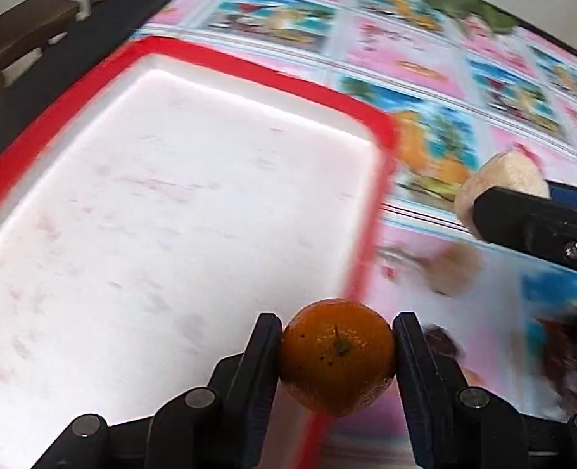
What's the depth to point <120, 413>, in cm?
14.8cm
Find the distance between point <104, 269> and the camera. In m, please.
0.184m
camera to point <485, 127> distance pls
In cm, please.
31.9cm
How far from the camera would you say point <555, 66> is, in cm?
47.9cm
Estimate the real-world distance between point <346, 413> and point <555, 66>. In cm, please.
64.1cm
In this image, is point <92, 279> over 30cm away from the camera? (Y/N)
N
